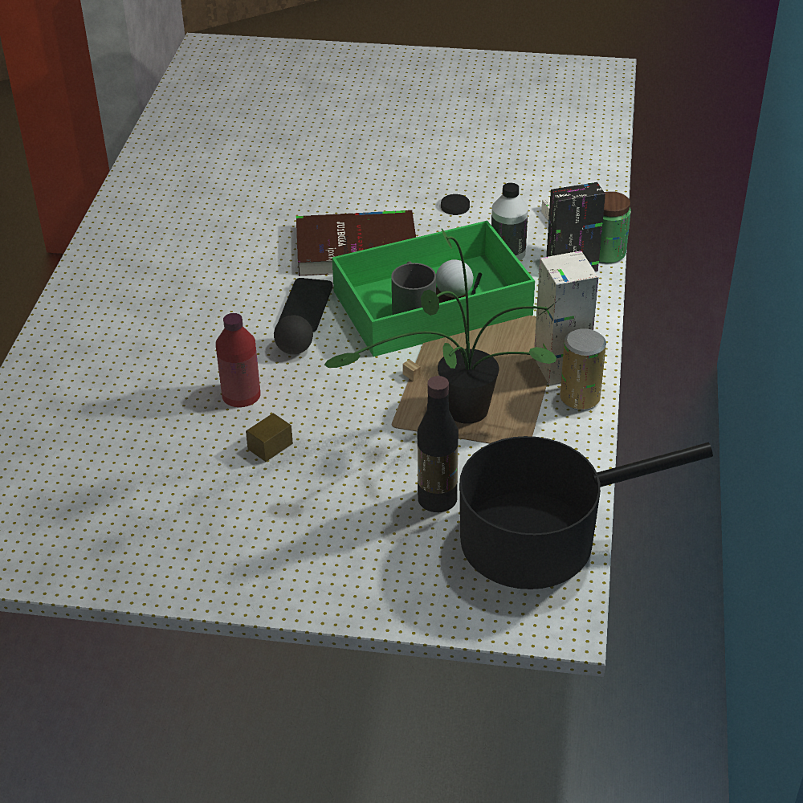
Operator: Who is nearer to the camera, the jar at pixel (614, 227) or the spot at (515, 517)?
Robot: spot at (515, 517)
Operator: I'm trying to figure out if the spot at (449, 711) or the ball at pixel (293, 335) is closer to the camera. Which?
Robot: ball at pixel (293, 335)
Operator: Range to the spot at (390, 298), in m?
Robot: 2.55
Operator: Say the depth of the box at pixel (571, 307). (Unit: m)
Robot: 2.27
